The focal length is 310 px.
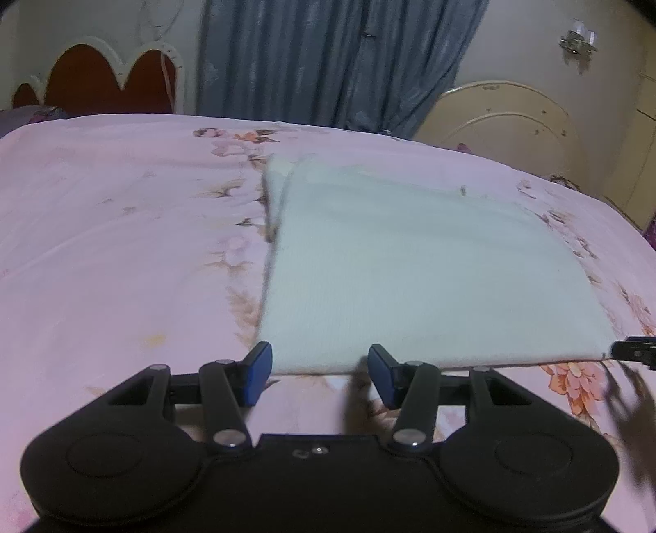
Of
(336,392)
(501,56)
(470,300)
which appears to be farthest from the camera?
(501,56)

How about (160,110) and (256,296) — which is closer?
(256,296)

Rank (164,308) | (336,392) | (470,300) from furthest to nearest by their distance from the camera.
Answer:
(470,300) > (164,308) > (336,392)

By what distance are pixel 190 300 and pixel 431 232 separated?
0.222 meters

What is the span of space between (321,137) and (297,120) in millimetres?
1140

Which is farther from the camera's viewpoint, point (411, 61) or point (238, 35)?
point (411, 61)

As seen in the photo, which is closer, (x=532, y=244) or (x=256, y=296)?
(x=256, y=296)

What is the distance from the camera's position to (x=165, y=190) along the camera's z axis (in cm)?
26.9

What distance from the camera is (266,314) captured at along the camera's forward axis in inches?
6.85

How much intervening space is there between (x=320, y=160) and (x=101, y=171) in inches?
11.02

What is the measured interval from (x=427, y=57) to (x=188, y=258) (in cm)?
166.0

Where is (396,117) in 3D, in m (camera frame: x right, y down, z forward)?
(0.395, -0.851, 1.421)

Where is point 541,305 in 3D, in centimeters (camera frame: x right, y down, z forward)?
(20.5, 2.6, 23.0)

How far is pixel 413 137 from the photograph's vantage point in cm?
151.8

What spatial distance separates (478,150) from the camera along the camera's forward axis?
1574 mm

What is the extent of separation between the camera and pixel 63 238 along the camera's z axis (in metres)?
0.187

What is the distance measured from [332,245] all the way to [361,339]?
0.088 meters

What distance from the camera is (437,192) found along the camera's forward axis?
14.15 inches

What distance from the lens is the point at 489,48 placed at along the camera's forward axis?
45.79 inches

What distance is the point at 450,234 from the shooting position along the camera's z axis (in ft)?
0.930

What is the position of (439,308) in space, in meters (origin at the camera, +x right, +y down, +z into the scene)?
(0.083, 0.022, 0.202)

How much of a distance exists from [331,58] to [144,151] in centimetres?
127.9

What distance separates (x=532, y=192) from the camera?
0.520 m
